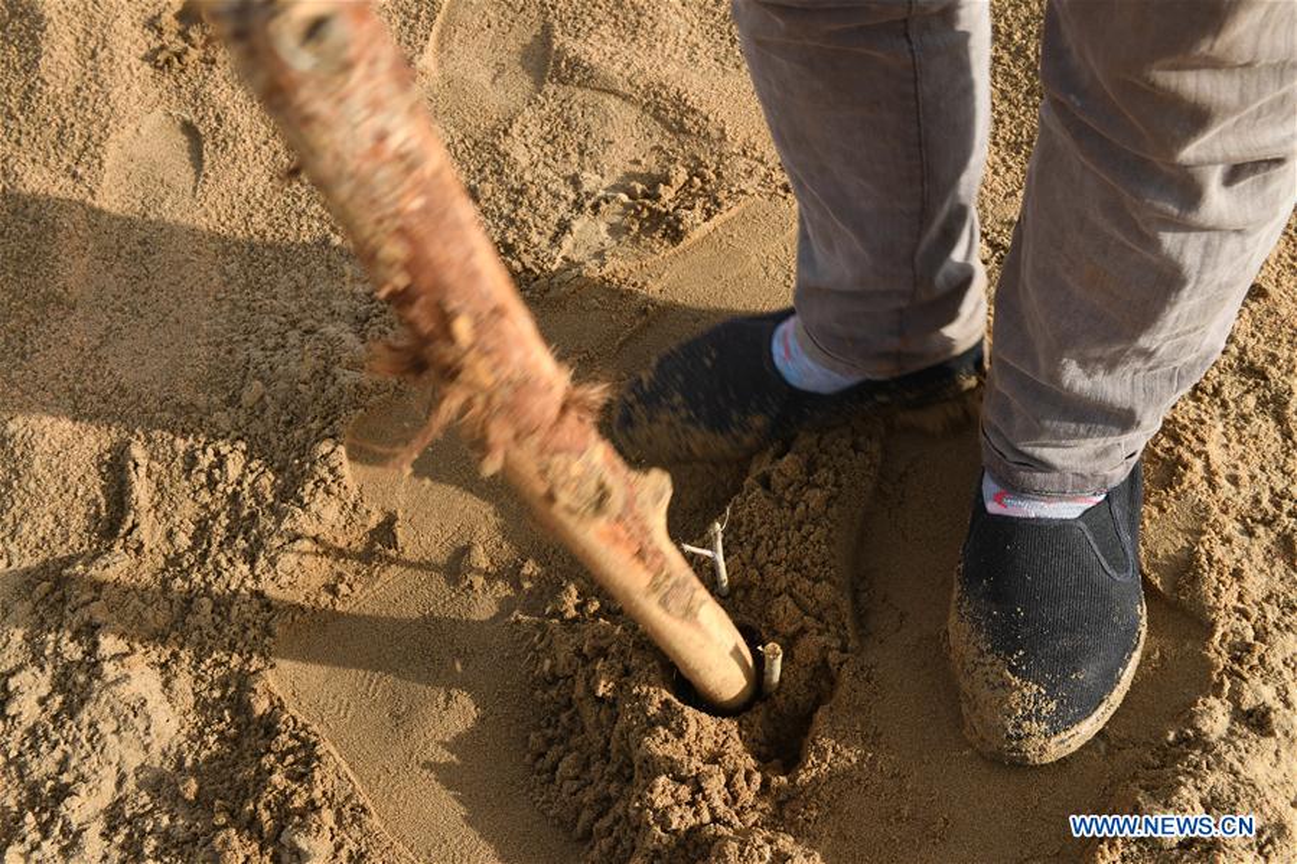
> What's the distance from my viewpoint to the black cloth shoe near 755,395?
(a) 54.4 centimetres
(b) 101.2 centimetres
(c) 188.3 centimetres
(b)
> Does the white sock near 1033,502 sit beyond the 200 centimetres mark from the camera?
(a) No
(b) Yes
(a)
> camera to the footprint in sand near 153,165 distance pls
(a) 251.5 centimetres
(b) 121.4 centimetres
(b)
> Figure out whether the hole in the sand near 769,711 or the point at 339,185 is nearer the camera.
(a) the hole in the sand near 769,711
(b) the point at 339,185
(b)
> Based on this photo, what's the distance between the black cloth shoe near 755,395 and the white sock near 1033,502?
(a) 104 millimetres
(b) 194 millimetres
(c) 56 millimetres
(b)
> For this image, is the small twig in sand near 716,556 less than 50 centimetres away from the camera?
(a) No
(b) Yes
(a)
